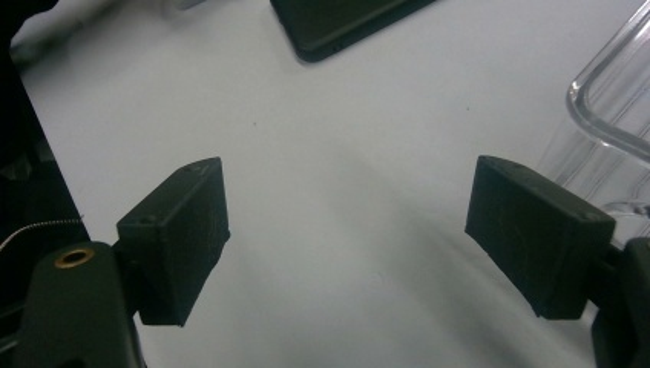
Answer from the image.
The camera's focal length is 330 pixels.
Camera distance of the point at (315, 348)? Approx. 13.2 centimeters.
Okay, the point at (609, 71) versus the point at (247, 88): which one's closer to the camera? The point at (609, 71).
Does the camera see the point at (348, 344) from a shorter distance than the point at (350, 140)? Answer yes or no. Yes.
